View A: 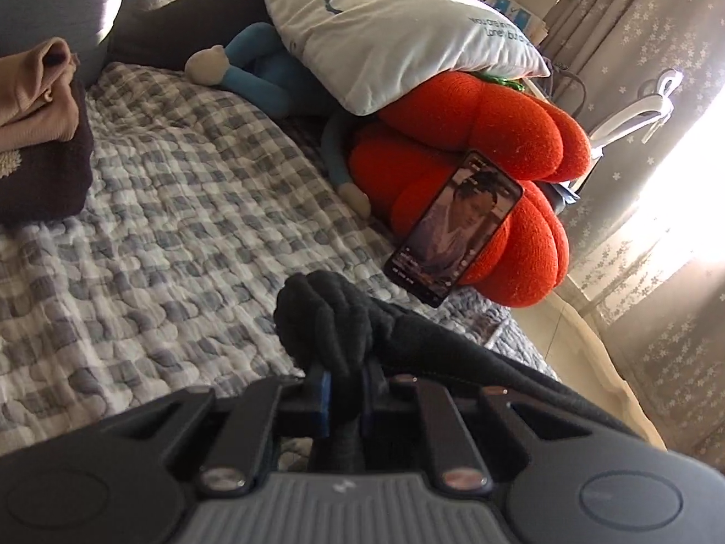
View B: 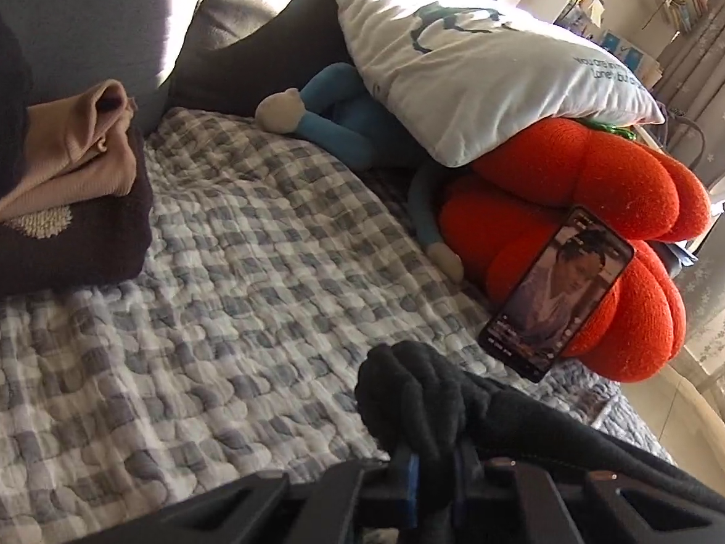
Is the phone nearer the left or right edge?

Right.

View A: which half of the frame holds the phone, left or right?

Right.

